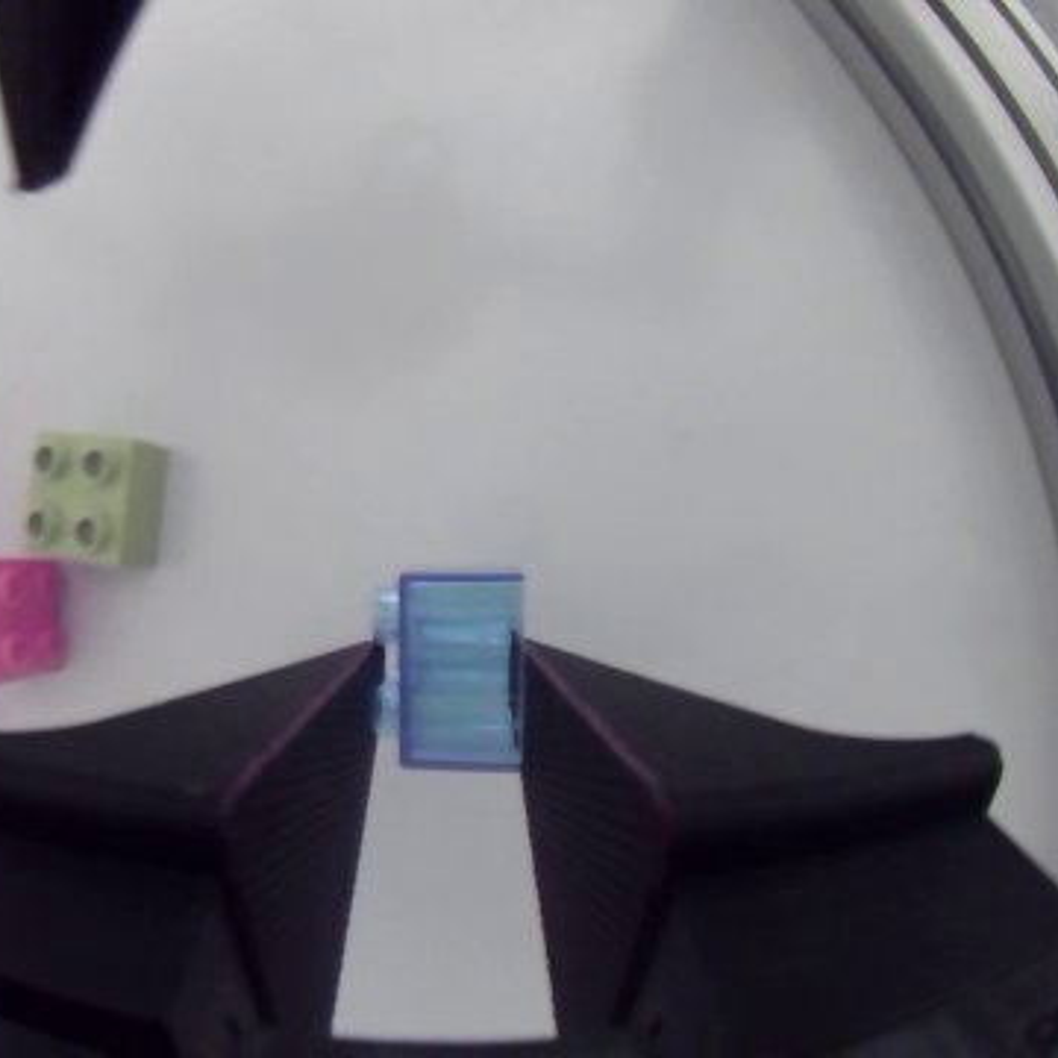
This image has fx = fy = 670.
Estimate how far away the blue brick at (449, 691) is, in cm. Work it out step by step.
Real size ≈ 3.3 cm
Endpoints: (449, 574), (449, 768)
Apparent size = 768 − 574 = 194 px
Distance = focal length × real size ÷ apparent size = 670 × 3.3 ÷ 194 = 11.4 cm
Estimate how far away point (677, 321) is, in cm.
15.6
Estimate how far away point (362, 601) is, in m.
0.154
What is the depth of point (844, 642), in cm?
14.3
